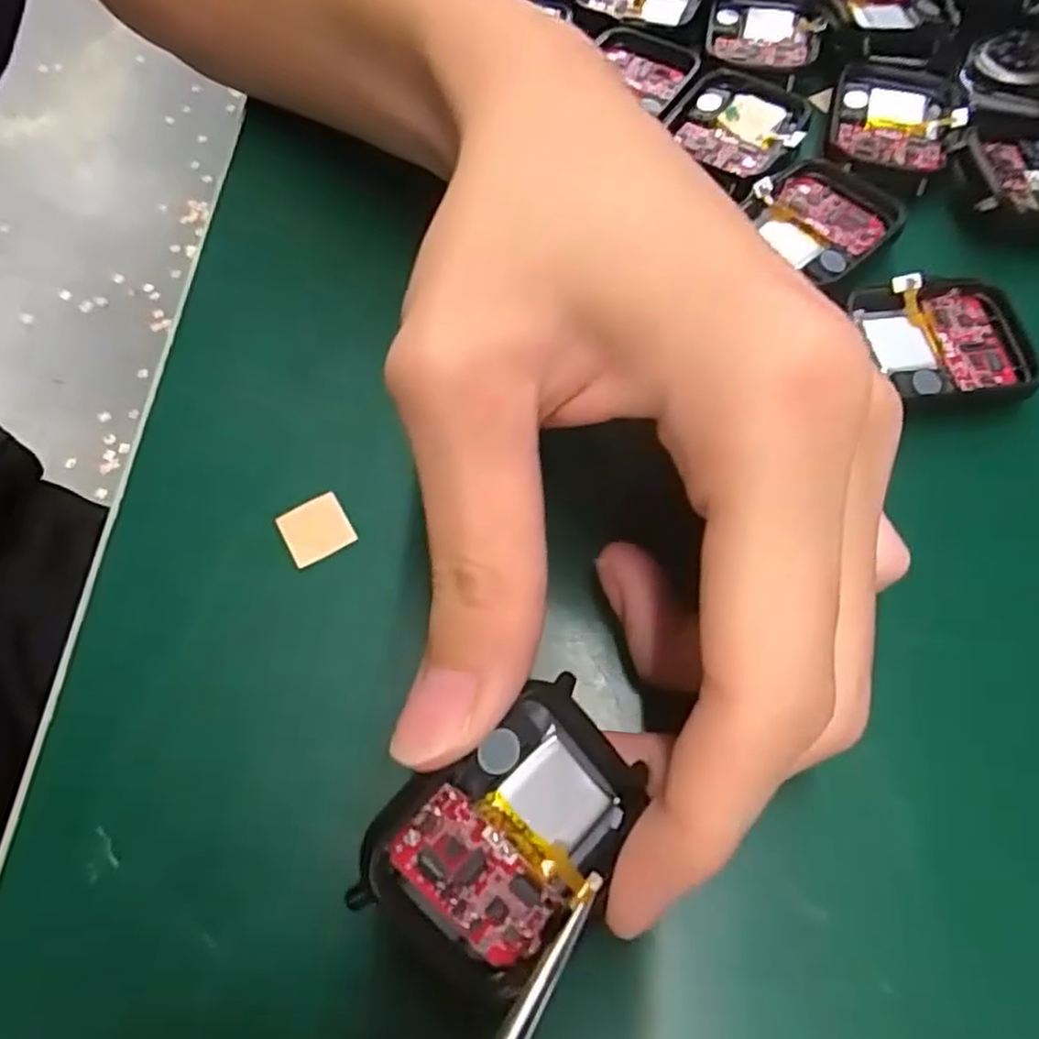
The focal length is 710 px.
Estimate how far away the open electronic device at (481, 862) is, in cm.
12.3
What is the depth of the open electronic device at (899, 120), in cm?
21.6
